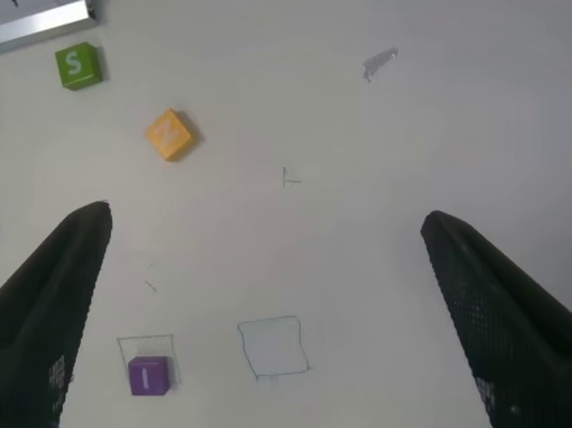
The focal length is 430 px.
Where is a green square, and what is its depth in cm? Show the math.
Position in the image: (77, 64)
Opposite edges: (73, 46), (84, 86)
Span in the image = sqrt((84 - 73)^2 + (86 - 46)^2) = 41 px
Real span: about 3.2 cm
Depth = focal length * real span / span in the image = 430 * 3.2 / 41 = 33.6 cm
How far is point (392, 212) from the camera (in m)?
0.318
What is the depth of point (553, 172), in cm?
29.3
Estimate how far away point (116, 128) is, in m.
0.357
